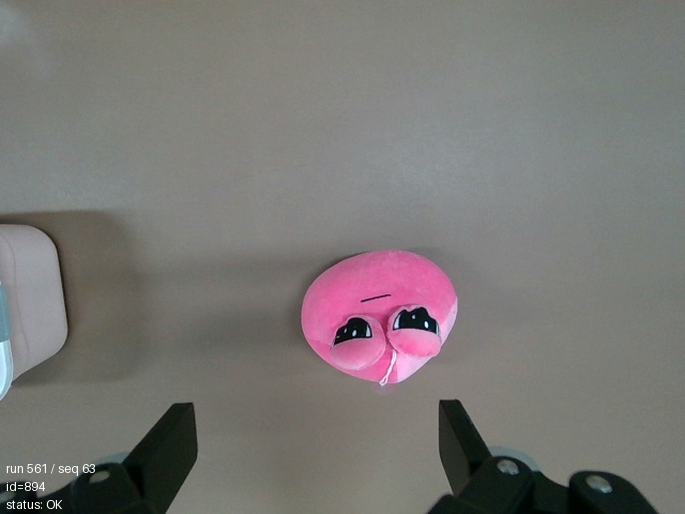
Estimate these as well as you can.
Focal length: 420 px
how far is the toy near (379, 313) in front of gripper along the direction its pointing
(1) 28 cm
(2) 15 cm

1

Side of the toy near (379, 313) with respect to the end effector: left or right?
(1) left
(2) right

2

